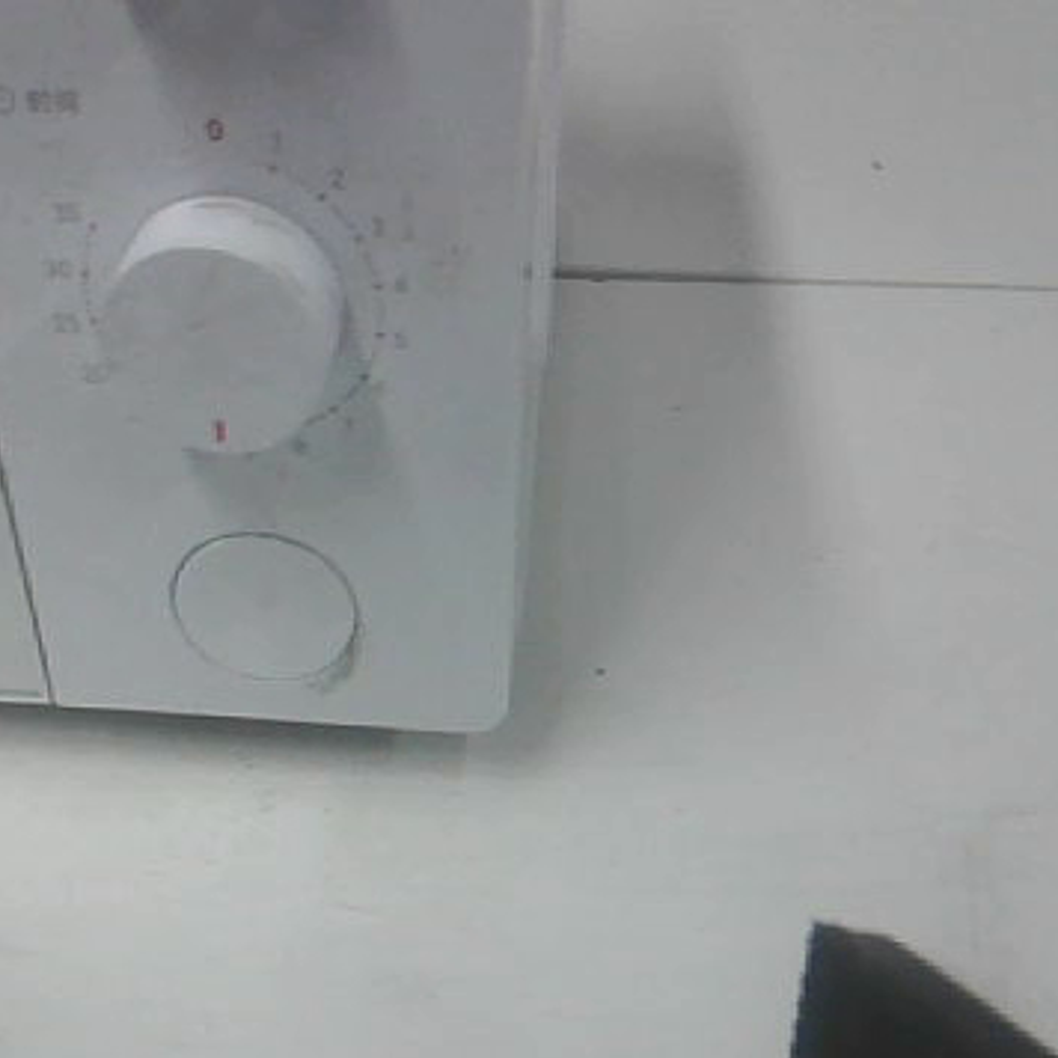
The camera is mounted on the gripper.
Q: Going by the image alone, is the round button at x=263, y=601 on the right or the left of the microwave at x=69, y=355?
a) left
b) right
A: b) right
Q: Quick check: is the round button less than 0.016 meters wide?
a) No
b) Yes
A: a) No
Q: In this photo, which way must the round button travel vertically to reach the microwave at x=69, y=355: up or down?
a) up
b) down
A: a) up
